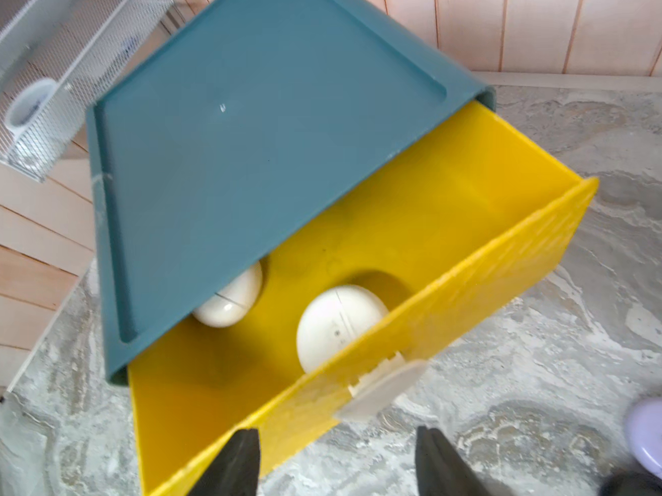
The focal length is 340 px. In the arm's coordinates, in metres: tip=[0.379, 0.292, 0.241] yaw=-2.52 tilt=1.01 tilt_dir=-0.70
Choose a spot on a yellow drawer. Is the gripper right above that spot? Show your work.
Yellow drawer: at (503, 268)
Going straight down, the gripper lands at: (442, 449)
Offset right in the image ≈ 0.053 m
Offset up in the image ≈ 0.053 m
Image right, in the arm's axes = (cos(yaw), sin(yaw)) = (cos(-2.52), sin(-2.52)) = (-0.813, -0.582)
Image up, in the arm's axes = (-sin(yaw), cos(yaw)) = (0.582, -0.813)
Move = offset right × image right + offset up × image up = 0.053 × (-0.813, -0.582) + 0.053 × (0.582, -0.813) = (-0.012, -0.074) m
Target = tip + move = (0.379, 0.292) + (-0.012, -0.074) = (0.367, 0.218) m
Length of the move = √((-0.012)² + (-0.074)²) = 0.075 m
Lined up (within 0.02 m)? 0.075 ≥ 0.02, so no
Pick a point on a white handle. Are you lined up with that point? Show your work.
White handle: at (381, 391)
Going straight down, the gripper lands at: (442, 449)
Offset right in the image ≈ 0.000 m
Offset up in the image ≈ 0.019 m
Image right, in the arm's axes = (cos(yaw), sin(yaw)) = (cos(-2.52), sin(-2.52)) = (-0.813, -0.582)
Image up, in the arm's axes = (-sin(yaw), cos(yaw)) = (0.582, -0.813)
Move = offset right × image right + offset up × image up = 0.000 × (-0.813, -0.582) + 0.019 × (0.582, -0.813) = (0.011, -0.015) m
Target = tip + move = (0.379, 0.292) + (0.011, -0.015) = (0.390, 0.277) m
Length of the move = √(0.011² + (-0.015)²) = 0.019 m
Lined up (within 0.02 m)? 0.019 < 0.02, so yes
